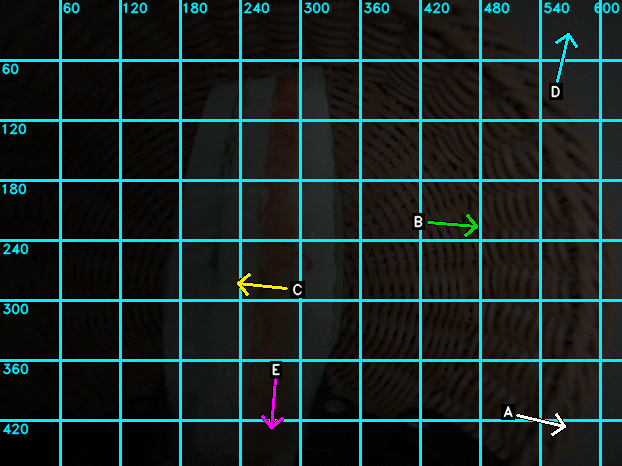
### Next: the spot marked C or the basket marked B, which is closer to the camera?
The spot marked C.

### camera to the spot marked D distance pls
23 cm.

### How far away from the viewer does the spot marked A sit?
21 cm.

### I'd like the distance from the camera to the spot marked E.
13 cm.

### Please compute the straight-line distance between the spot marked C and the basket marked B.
14 cm.

